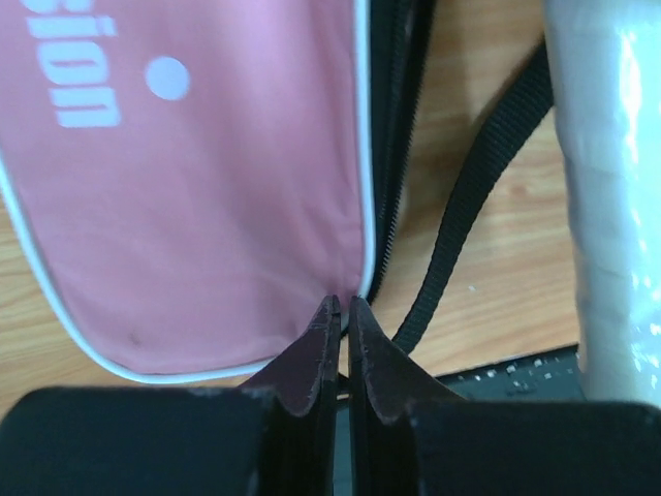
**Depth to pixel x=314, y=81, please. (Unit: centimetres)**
13.8

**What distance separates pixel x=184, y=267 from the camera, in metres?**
0.156

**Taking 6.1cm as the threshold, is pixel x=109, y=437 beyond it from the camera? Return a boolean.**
False

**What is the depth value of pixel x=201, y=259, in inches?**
6.1

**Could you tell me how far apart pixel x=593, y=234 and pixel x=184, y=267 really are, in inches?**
4.9

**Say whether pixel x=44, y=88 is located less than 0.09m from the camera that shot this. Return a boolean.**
False

